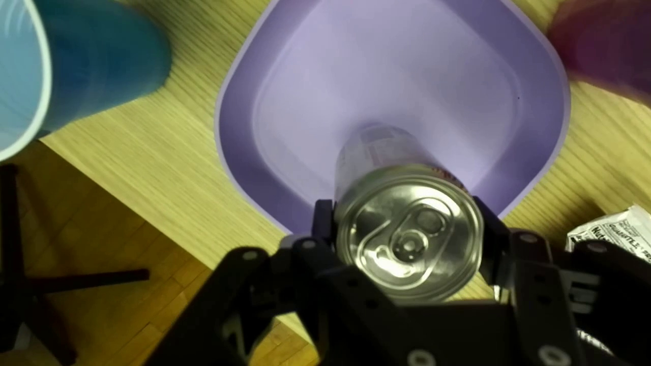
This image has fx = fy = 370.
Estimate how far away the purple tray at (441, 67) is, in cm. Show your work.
True size ≈ 20.2 cm
Opposite edges: (215, 116), (568, 116)
Apparent size = 568 − 215 = 353 px
Depth = focal length × true size ÷ apparent size = 370 × 20.2 ÷ 353 = 21.2 cm
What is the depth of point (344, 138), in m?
0.25
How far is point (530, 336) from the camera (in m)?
0.07
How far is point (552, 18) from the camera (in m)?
0.22
